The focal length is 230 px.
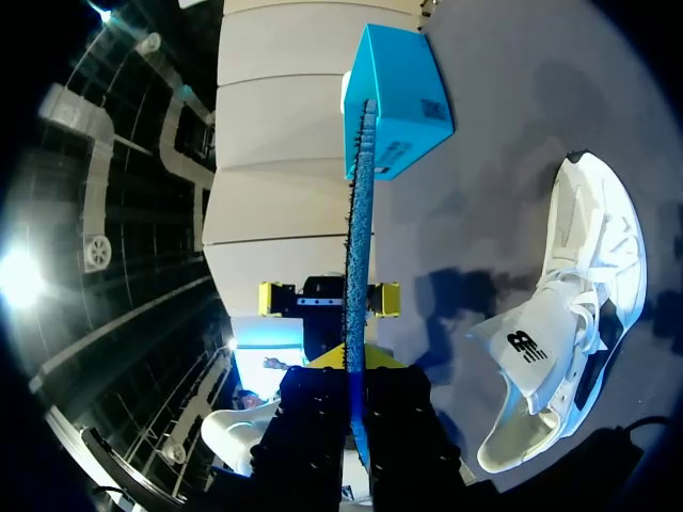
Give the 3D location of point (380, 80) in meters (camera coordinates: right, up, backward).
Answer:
(0.041, 0.308, -0.287)

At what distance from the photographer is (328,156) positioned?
1.78m

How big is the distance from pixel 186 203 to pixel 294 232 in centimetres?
484.4

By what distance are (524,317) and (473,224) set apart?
0.27 meters

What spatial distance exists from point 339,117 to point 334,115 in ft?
0.16

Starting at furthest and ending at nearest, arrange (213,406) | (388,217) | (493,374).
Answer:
1. (213,406)
2. (388,217)
3. (493,374)

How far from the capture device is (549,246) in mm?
136

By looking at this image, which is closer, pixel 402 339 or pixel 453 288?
pixel 453 288

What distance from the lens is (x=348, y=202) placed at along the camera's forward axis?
1.69 m

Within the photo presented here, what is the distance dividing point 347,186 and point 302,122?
2.285ft

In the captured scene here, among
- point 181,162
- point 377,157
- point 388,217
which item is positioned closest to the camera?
point 377,157

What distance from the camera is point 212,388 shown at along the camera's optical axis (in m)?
4.98

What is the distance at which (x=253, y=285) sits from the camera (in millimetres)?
1701

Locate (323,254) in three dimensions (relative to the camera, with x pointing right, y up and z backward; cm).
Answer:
(-24.2, 6.0, -166.7)

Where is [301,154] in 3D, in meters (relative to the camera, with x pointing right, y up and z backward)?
(-0.468, 0.925, -1.720)

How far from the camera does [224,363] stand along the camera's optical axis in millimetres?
5760

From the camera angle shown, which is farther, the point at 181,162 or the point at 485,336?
the point at 181,162

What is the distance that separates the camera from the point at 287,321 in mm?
1943

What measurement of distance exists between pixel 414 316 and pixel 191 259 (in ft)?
19.79

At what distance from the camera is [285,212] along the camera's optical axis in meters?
1.58

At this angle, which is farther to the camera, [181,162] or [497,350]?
[181,162]

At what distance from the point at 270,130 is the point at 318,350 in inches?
75.35

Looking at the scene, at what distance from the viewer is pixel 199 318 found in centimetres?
487.0
